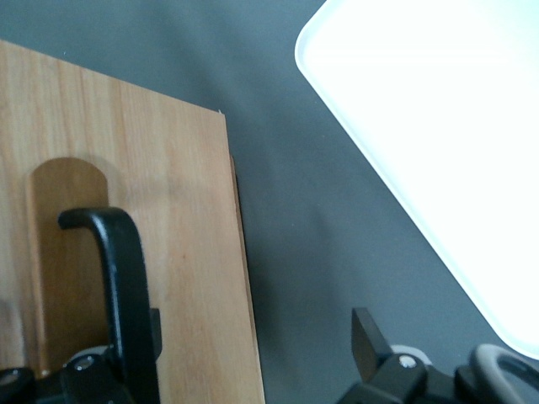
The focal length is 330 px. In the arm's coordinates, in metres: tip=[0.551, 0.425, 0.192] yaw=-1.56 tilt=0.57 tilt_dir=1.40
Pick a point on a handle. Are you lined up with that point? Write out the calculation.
Handle: at (126, 286)
Spot straight below the gripper: (373, 247)
Offset right in the picture ≈ -0.010 m
Offset up in the picture ≈ 0.027 m, after correcting for the viewing angle (in raw pixels, the point is below the landing spot)
Picture right, in the arm's axes = (cos(yaw), sin(yaw)) = (cos(-1.56), sin(-1.56)) = (0.011, -1.000)
Picture up, in the arm's axes = (-sin(yaw), cos(yaw)) = (1.000, 0.011)
Move = offset right × picture right + offset up × picture up = -0.010 × (0.011, -1.000) + 0.027 × (1.000, 0.011) = (0.027, 0.010) m
New position = tip + move = (0.551, 0.425) + (0.027, 0.010) = (0.578, 0.435) m
Distance to move = √(0.027² + 0.010²) = 0.029 m
Lined up (within 0.02 m)? 0.029 ≥ 0.02, so no
